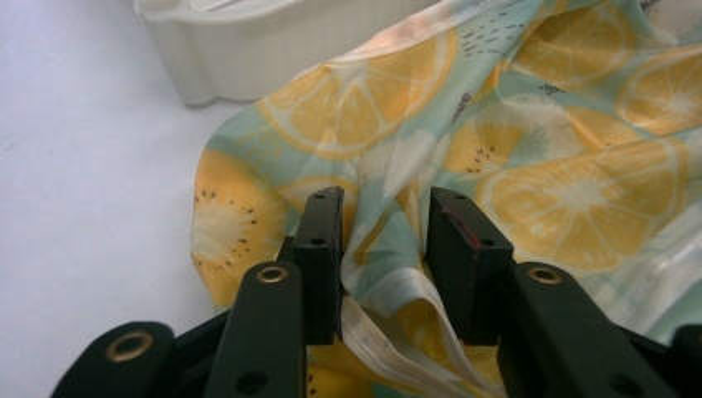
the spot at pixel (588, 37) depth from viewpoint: 0.141 metres
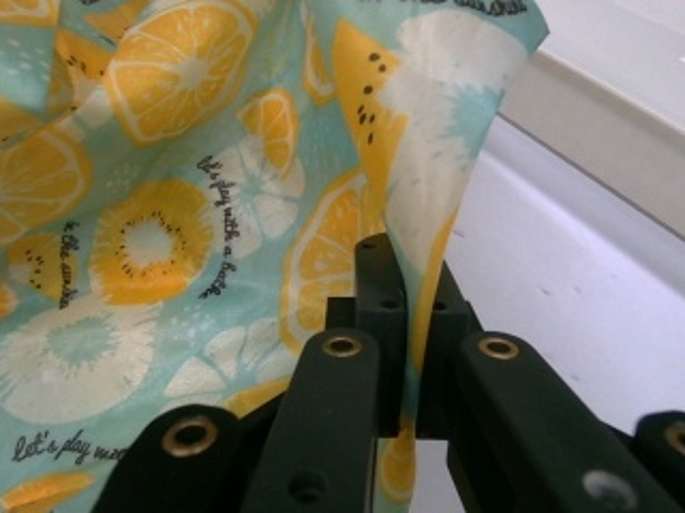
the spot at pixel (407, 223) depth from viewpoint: 0.087 metres
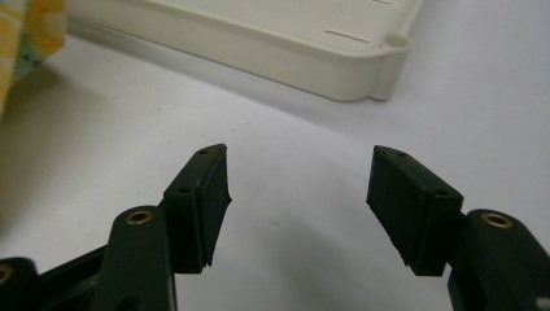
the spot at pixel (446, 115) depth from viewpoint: 0.166 metres
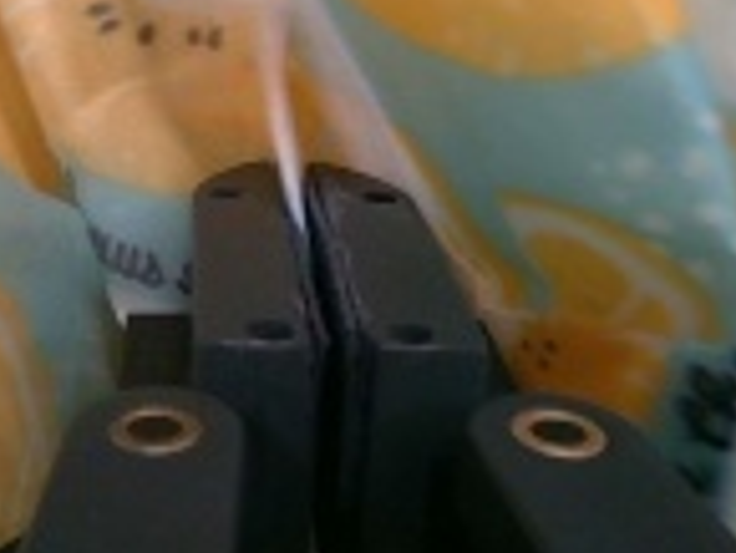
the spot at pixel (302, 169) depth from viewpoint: 0.100 metres
